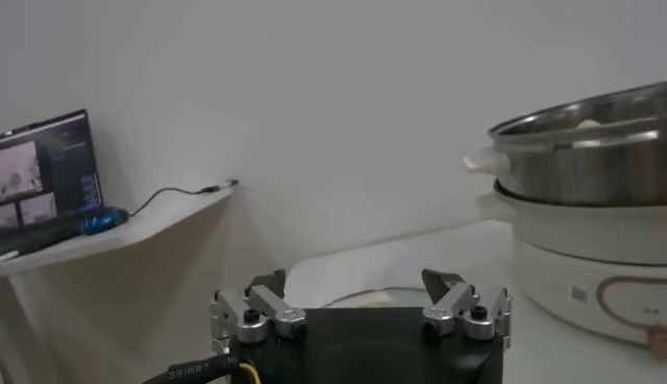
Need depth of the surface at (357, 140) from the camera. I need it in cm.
74

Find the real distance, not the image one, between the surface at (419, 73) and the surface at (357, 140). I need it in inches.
7

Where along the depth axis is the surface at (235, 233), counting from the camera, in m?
0.81

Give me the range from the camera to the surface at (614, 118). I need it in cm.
47

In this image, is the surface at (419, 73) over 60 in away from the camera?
No

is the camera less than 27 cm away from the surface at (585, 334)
No

